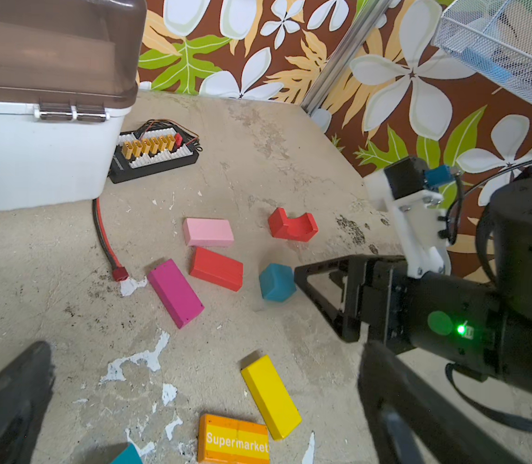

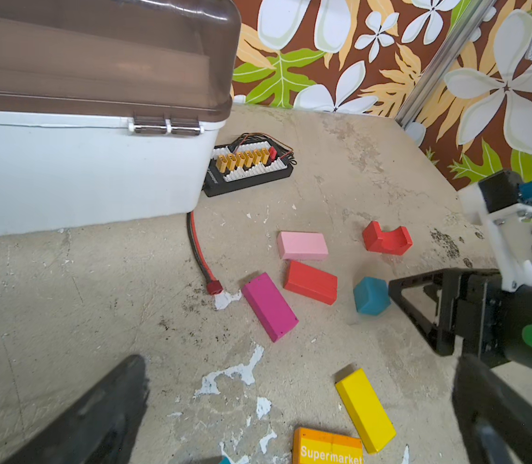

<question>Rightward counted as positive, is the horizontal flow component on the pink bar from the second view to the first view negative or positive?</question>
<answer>negative</answer>
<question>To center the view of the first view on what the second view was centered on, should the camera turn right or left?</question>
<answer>left</answer>
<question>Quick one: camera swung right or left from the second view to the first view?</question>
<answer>right</answer>
